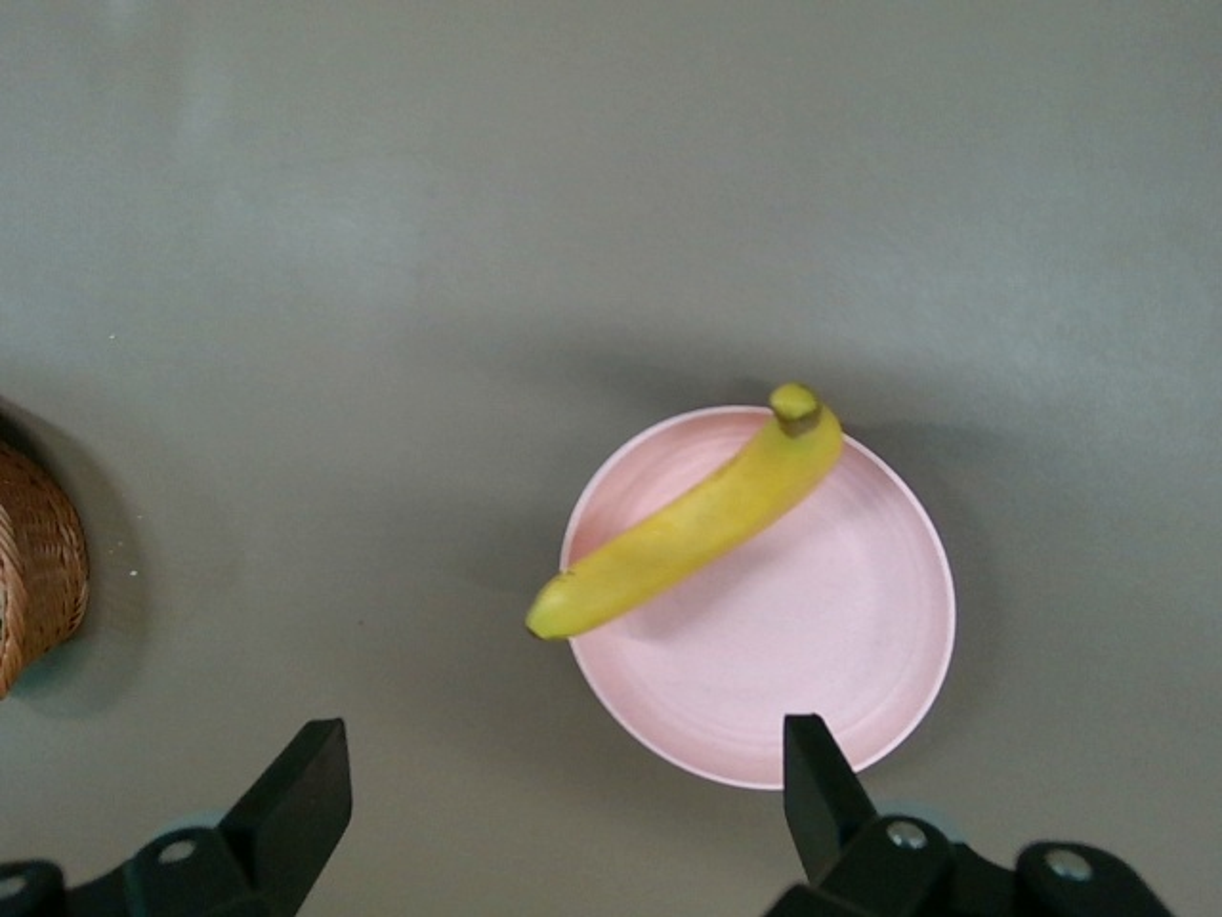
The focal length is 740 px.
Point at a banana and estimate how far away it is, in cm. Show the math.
Position in the image: (791, 453)
Opposite edges: (558, 639), (829, 410)
Span in pixels = √((829 − 558)² + (639 − 410)²) = 355 px
Real span ≈ 17.2 cm
Distance = focal length × real span ÷ span in pixels = 740 × 17.2 ÷ 355 = 35.9 cm
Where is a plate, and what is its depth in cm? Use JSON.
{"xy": [825, 619], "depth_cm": 37.5}
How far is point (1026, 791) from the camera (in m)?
0.36
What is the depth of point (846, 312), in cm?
35.9
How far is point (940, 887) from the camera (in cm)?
9.4
